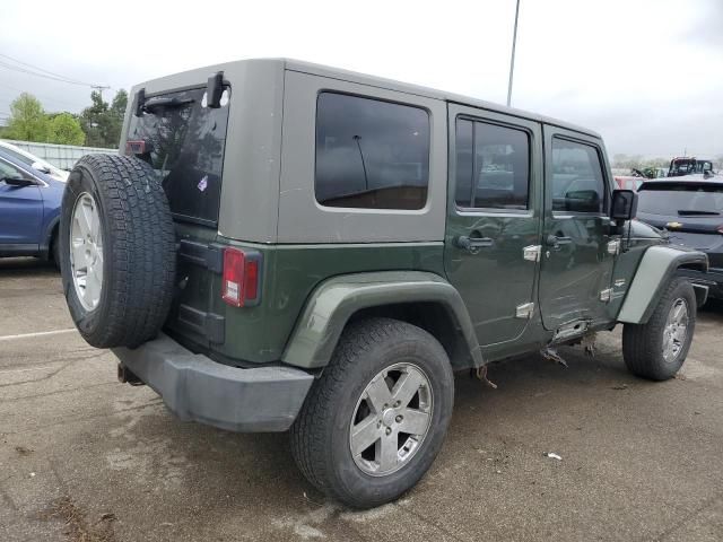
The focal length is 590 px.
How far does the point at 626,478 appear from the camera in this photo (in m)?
3.14

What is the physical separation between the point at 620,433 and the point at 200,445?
8.40 ft

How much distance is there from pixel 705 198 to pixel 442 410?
5828 mm

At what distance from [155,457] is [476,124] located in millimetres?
2441

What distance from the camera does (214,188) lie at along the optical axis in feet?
8.16

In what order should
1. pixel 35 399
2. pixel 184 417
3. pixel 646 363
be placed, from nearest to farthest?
pixel 184 417 < pixel 35 399 < pixel 646 363

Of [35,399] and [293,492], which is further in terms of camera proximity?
[35,399]

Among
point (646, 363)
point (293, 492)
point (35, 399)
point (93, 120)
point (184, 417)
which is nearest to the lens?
point (184, 417)

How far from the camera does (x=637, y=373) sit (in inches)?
186

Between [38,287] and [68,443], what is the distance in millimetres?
4458

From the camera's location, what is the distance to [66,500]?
266 cm

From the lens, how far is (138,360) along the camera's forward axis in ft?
8.79

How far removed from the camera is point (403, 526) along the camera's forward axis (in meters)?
2.61

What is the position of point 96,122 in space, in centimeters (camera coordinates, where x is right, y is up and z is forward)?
(-3303, 1852, 7381)

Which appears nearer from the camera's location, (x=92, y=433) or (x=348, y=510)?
(x=348, y=510)

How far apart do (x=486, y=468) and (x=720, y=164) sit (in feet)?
112

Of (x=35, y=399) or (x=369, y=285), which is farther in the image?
(x=35, y=399)

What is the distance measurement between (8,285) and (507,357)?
20.2 ft

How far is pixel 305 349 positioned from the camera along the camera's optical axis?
2.40m

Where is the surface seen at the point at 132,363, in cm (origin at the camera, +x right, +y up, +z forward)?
(-106, -43, 274)

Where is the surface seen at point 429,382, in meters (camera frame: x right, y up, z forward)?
(0.33, -0.54, 2.85)

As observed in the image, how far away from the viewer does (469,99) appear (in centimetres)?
312

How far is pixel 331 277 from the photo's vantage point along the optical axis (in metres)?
2.54
